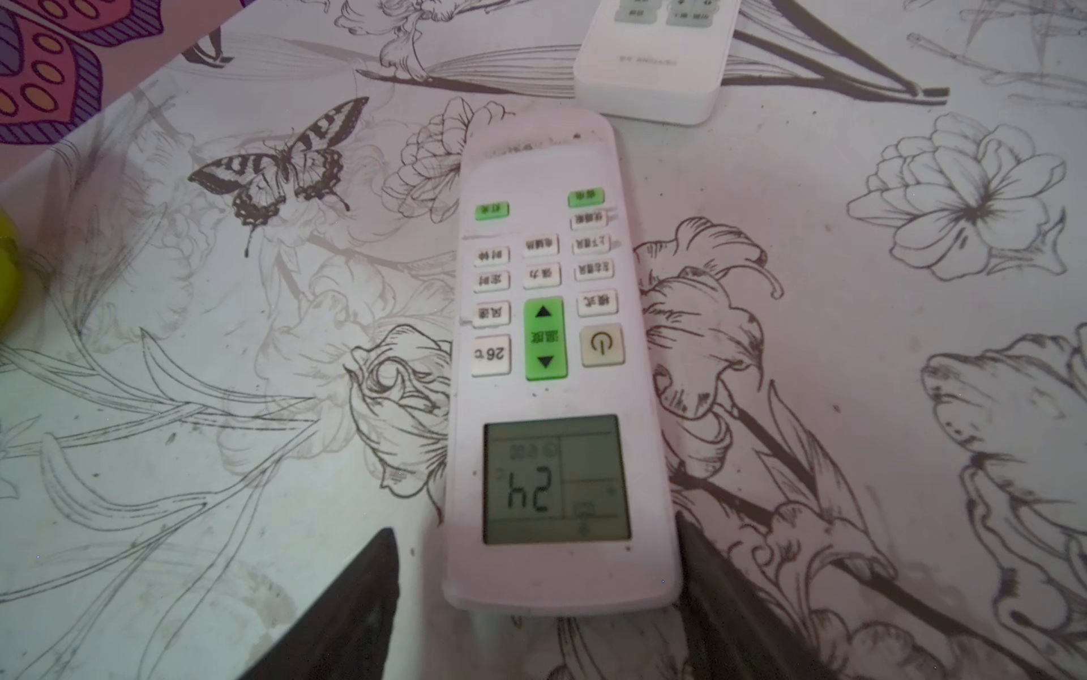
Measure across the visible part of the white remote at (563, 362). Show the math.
Physical size ≈ 5.4 cm
Opposite edges: (453, 362), (649, 362)
Apparent size = 649 − 453 = 196 px
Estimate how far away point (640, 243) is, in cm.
13.4
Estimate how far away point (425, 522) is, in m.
0.110
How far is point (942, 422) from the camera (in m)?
0.100
